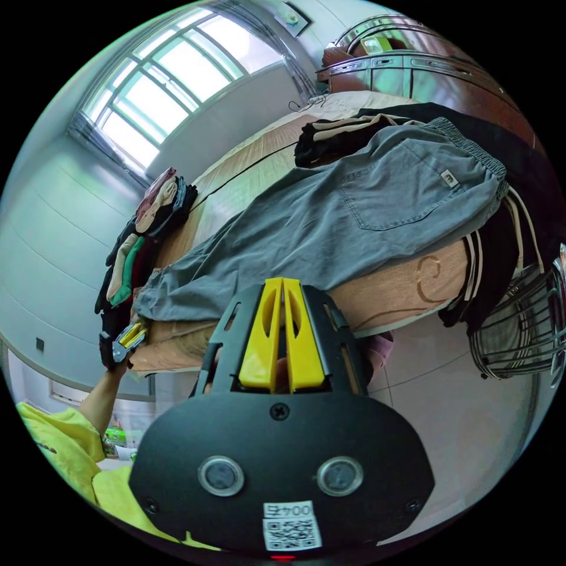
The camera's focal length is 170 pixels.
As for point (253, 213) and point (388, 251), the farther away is point (253, 213).
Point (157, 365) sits 24.0in from the camera.
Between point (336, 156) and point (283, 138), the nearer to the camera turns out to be point (336, 156).
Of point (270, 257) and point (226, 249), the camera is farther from point (226, 249).
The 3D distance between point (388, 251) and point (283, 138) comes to 38.4in.
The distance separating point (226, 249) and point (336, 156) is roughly 17.5in.
